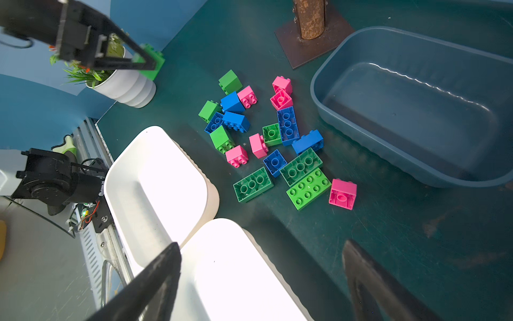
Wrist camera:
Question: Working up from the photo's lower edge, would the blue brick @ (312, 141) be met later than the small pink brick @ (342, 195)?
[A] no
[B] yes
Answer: [B]

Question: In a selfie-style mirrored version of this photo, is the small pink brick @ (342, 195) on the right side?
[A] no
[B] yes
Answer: [A]

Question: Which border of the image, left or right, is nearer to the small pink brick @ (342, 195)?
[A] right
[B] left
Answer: [A]

